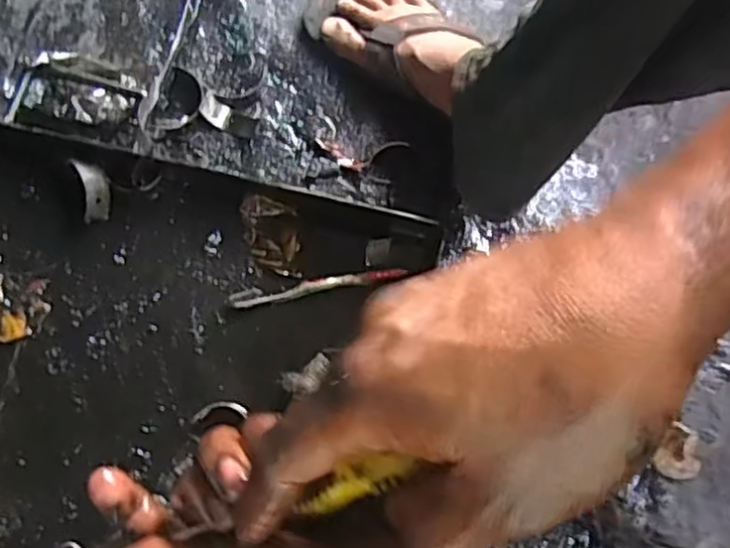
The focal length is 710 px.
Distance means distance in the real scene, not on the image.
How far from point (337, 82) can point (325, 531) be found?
581 millimetres

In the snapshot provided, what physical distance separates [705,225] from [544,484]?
7.1 centimetres

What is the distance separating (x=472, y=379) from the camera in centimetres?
17.5

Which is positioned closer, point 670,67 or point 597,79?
point 670,67

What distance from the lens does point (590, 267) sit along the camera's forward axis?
17.3 cm

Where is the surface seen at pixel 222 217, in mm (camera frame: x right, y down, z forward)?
(-140, -55, 688)

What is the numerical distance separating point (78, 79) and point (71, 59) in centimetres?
2.1

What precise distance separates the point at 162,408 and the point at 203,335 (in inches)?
3.08

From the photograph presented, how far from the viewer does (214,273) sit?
67.4cm

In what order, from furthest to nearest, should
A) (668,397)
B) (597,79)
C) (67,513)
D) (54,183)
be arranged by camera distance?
(54,183) > (67,513) > (597,79) > (668,397)

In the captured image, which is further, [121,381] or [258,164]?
[258,164]

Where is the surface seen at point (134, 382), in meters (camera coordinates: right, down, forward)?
(-0.217, 0.102, 0.650)

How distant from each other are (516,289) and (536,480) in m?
0.05

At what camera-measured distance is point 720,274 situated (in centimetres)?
16.3

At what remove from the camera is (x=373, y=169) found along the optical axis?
2.355ft

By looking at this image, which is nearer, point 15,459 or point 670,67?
point 670,67

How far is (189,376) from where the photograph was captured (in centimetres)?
65.3

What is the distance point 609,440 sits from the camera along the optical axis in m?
0.17

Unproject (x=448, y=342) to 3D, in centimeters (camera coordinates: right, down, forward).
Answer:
(2.1, 1.8, 18.1)

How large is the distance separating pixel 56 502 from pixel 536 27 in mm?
558

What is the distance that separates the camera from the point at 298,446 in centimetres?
20.7

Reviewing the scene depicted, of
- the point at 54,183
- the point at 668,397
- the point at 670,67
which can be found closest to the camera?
the point at 668,397

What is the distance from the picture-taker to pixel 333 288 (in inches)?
26.74
